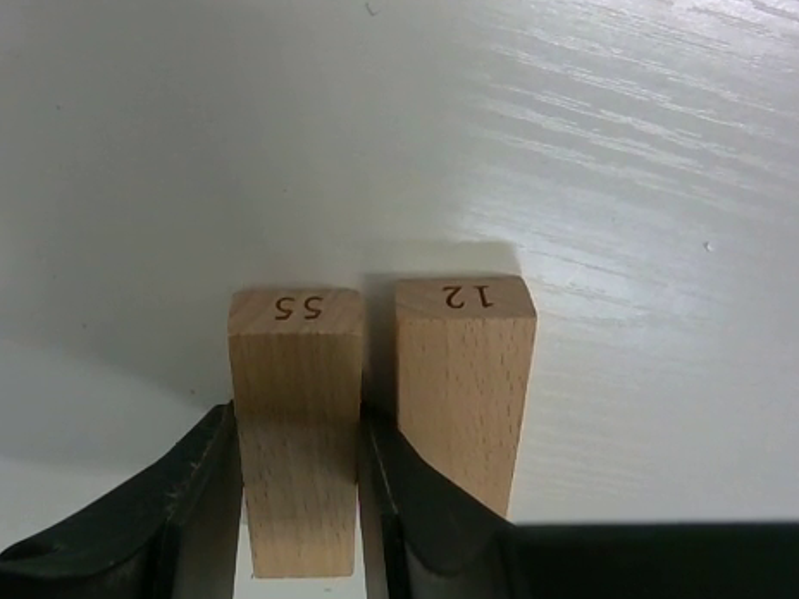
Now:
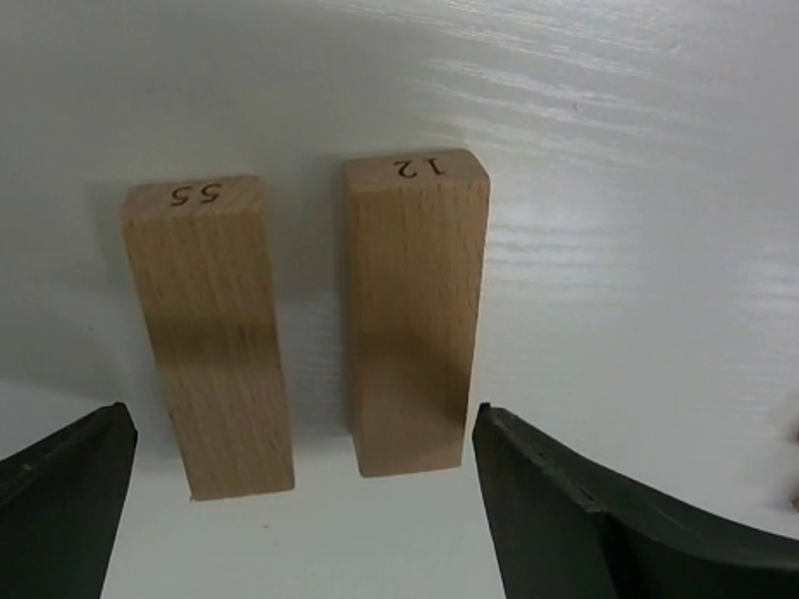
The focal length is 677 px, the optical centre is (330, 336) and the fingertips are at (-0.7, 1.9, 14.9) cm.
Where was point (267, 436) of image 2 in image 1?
[335, 527]
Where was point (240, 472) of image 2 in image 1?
[303, 556]
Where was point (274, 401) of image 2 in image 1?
[346, 498]
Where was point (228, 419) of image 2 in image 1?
[300, 511]
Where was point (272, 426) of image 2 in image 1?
[341, 519]
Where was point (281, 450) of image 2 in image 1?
[345, 540]
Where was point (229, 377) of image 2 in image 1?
[308, 475]
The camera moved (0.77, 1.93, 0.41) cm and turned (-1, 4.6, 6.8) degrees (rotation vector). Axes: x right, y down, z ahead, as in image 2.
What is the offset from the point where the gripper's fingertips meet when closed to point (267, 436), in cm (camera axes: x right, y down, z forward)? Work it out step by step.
Match in image 1: (335, 527)
Lens distortion: small
Corrected for the turn = (335, 527) rotated by (1, -4.6, -6.8) degrees = (303, 516)
Shift in y = 516 - 436 = 80 px
Pixels from centre = 516 - 336 = 180 px
Depth = (focal length * move down - pixels from centre * move ahead) / shift = (677 * 1.93 - 180 * 0.41) / 80 = (1306.61 - 73.8) / 80 = 1232.81 / 80 = 15.4 cm
Right of the camera = (x - centre x) * depth / focal length = (267 - 330) * 15.4 / 677 = -1.4 cm
Down from the camera = (y - centre y) * depth / focal length = (436 - 336) * 15.4 / 677 = 2.3 cm
Offset = (right, down, depth) - fingertips = (-1.4, 2.3, 15.4) - (-0.7, 1.9, 14.9) = (-0.7, 0.4, 0.5) cm
Between the fingers? yes
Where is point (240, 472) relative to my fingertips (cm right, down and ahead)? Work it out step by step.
Match in image 1: (303, 556)
Lens distortion: small
Corrected for the turn = (303, 556) rotated by (1, -4.6, -6.8) degrees = (274, 549)
Shift in y = 549 - 472 = 77 px
Pixels from centre = 549 - 336 = 213 px
Depth = (focal length * move down - pixels from centre * move ahead) / shift = (677 * 1.93 - 213 * 0.41) / 77 = (1306.61 - 87.33) / 77 = 1219.28 / 77 = 15.8 cm
Right of the camera = (x - centre x) * depth / focal length = (240 - 330) * 15.8 / 677 = -2.1 cm
Down from the camera = (y - centre y) * depth / focal length = (472 - 336) * 15.8 / 677 = 3.2 cm
Offset = (right, down, depth) - fingertips = (-2.1, 3.2, 15.8) - (-0.7, 1.9, 14.9) = (-1.4, 1.3, 0.9) cm
Between the fingers? maybe
